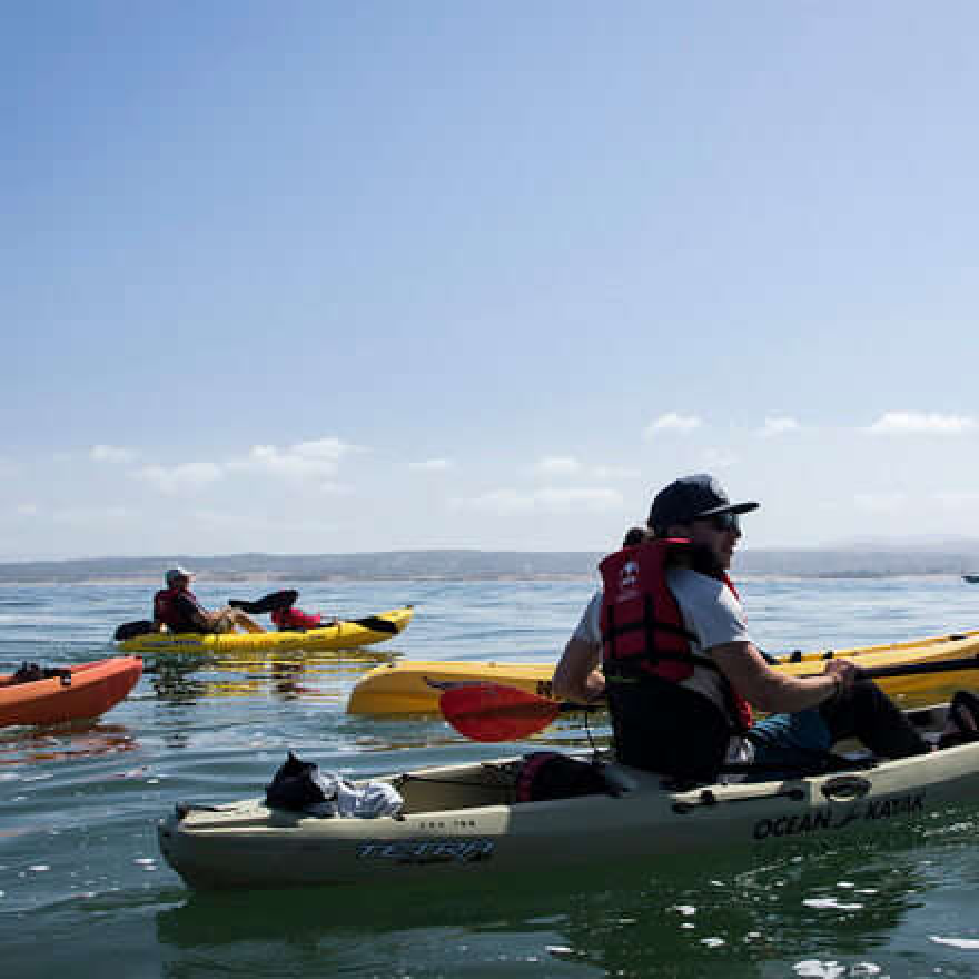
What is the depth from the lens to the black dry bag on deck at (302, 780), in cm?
473.0
